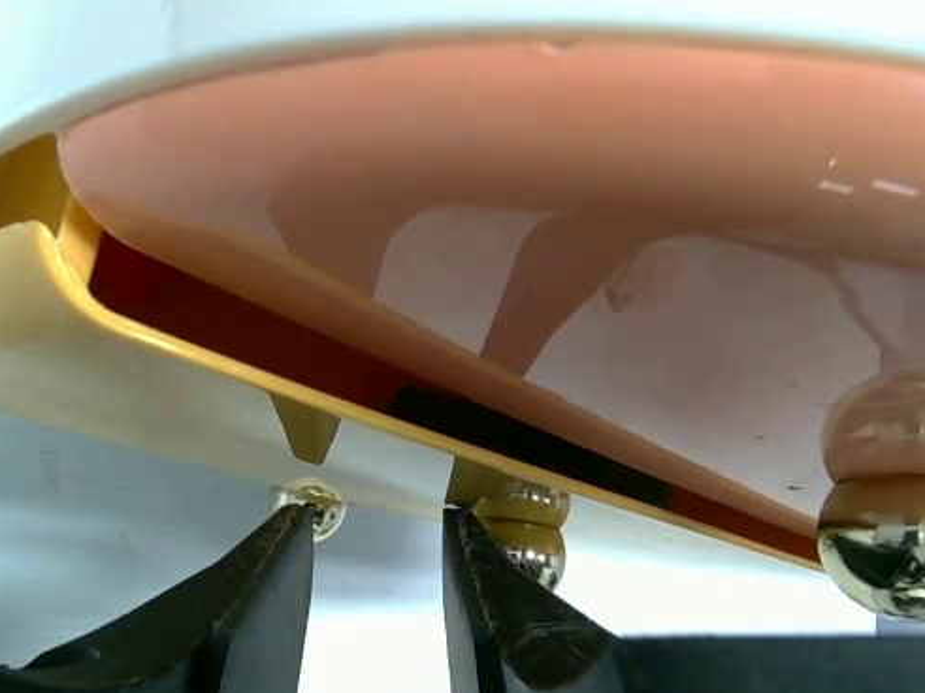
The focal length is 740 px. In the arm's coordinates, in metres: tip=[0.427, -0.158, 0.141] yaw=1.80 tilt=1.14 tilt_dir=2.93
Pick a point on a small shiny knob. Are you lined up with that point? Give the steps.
Small shiny knob: pixel (916, 547)
Spot straight below the gripper: (129, 513)
Offset right in the picture ≈ 0.016 m
Offset up in the picture ≈ -0.001 m
Picture right, in the arm's axes = (cos(yaw), sin(yaw)) = (cos(1.80), sin(1.80)) = (-0.227, 0.974)
Picture up, in the arm's axes = (-sin(yaw), cos(yaw)) = (-0.974, -0.227)
Move = offset right × picture right + offset up × picture up = 0.016 × (-0.227, 0.974) + (-0.001) × (-0.974, -0.227) = (-0.003, 0.016) m
Goal = tip + move = (0.427, -0.158) + (-0.003, 0.016) = (0.424, -0.142) m
Length of the move = √((-0.003)² + 0.016²) = 0.016 m
Lined up (within 0.02 m)? 0.016 < 0.02, so yes
